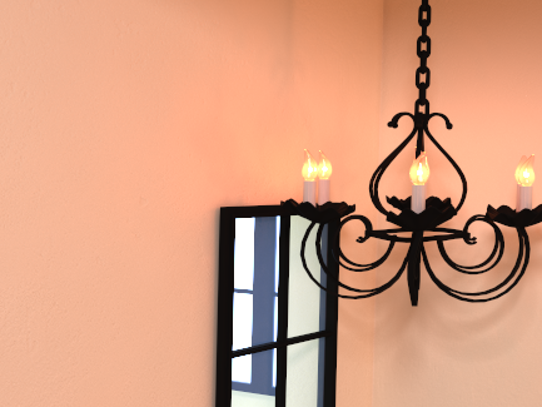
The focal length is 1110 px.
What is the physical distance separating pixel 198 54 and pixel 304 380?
0.84 m

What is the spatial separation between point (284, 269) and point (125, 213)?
511mm

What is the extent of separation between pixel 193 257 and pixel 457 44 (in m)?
0.92

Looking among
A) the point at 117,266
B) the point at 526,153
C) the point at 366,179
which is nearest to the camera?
the point at 117,266

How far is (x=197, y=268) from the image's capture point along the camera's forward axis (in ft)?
7.58

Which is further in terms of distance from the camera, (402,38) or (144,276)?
(402,38)

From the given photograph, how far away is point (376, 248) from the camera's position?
2.89m

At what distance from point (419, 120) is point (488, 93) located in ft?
1.66

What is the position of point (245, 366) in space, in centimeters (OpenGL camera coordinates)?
(-5, -36, -246)

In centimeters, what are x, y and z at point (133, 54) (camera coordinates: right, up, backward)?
(-26, 28, -213)

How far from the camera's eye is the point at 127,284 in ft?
7.05

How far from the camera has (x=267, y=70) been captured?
247 cm

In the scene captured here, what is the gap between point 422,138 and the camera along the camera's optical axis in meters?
2.30

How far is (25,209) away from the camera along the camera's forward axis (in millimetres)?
1938

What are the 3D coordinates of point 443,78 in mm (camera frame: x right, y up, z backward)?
(435, 316, -2768)

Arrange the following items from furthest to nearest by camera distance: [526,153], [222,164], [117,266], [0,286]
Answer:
[526,153] > [222,164] > [117,266] > [0,286]

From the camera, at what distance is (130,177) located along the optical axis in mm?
2140

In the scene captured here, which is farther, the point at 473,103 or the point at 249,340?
the point at 473,103

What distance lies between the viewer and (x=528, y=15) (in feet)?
8.64

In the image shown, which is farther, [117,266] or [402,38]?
[402,38]

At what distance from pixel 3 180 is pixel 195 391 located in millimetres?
673

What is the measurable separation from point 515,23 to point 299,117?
582 millimetres

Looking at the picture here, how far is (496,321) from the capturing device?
2.70 m
